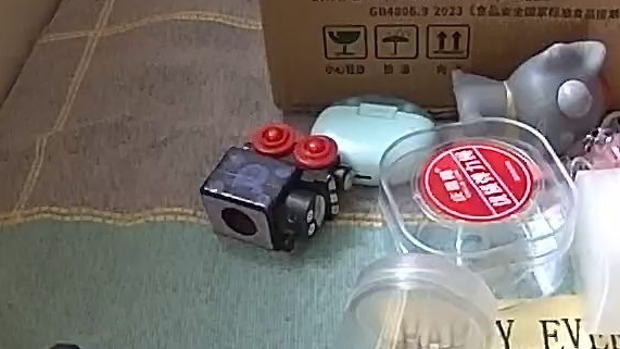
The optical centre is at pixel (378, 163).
How is the red label positioned relative to the camera? Give its x, y, z in centimetres, where the axes are x right, y down, z forward.
=> 4.6, 1.3, 30.9
